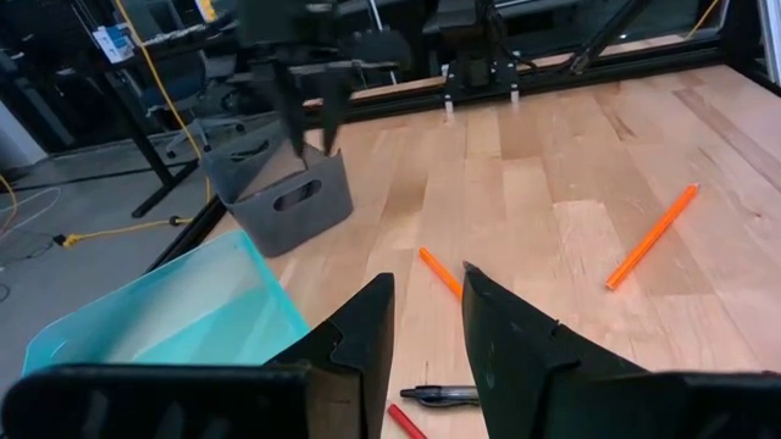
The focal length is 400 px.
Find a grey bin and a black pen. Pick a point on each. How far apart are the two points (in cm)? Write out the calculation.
Grey bin: at (286, 199), depth ≈ 43.1 cm
Black pen: at (441, 396), depth ≈ 26.6 cm
Offset across the image ≈ 20.7 cm
Depth offset = 43.1 − 26.6 = 16.5 cm
Distance = √(offset across the image² + depth offset²) = √(20.7² + 16.5²) = 26.5 cm
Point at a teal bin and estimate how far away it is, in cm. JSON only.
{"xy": [208, 312], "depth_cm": 40.1}
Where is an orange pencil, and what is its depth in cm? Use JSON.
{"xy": [690, 193], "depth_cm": 36.8}
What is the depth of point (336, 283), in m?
0.394
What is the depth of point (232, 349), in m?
0.355
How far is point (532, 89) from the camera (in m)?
0.639
